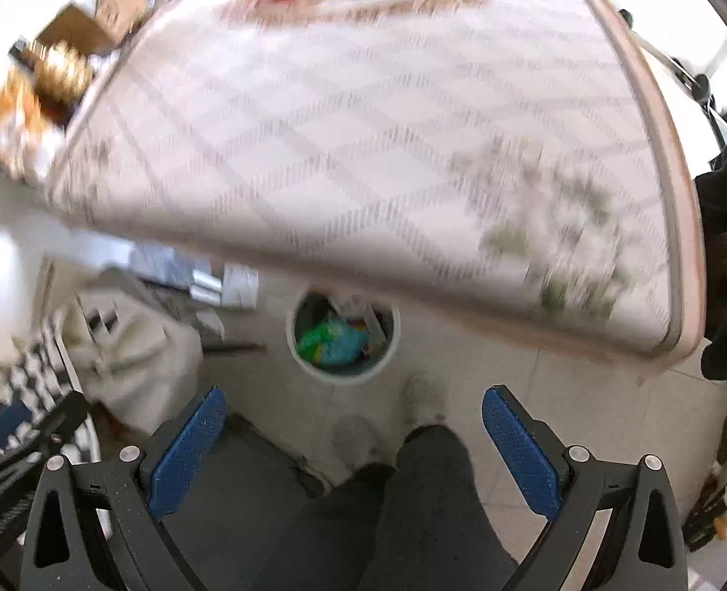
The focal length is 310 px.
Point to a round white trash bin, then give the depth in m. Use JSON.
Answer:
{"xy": [343, 332], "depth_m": 0.747}

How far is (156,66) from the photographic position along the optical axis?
10.25 inches

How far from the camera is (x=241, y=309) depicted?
100.9 centimetres

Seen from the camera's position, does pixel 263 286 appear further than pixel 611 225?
Yes

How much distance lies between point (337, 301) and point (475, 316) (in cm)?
58.8

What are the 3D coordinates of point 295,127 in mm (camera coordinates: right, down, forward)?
(-52, -131, 212)

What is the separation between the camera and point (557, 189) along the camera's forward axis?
0.183 meters

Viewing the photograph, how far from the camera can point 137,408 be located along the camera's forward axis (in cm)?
50.6

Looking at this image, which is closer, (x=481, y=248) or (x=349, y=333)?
(x=481, y=248)

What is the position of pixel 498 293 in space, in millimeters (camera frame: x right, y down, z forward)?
(86, -1, 182)

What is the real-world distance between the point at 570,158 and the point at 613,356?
0.518ft

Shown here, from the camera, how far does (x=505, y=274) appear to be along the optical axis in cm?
18.2

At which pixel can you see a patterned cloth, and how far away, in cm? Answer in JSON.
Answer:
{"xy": [355, 133], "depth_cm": 20.5}

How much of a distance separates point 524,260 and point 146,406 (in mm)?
709

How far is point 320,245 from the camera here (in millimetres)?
199

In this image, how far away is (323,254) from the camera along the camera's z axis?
20.0cm

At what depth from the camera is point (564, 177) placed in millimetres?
184

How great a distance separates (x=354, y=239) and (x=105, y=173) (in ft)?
1.039

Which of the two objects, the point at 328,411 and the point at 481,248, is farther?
the point at 328,411
